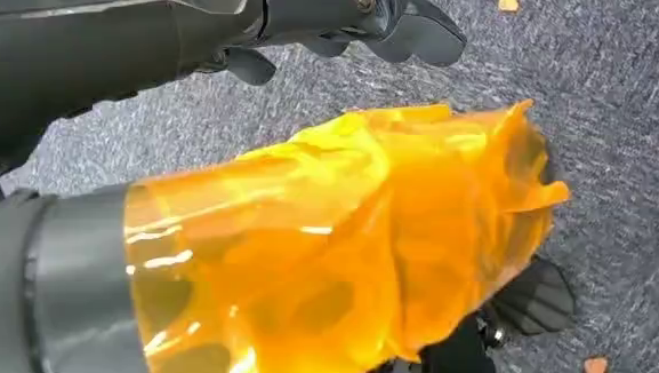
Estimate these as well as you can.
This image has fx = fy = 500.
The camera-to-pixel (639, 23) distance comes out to sixty-one centimetres.
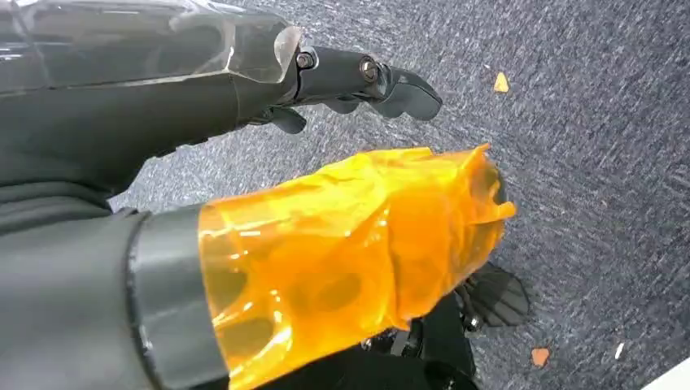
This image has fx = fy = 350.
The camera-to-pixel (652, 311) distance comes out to fifty-six centimetres.
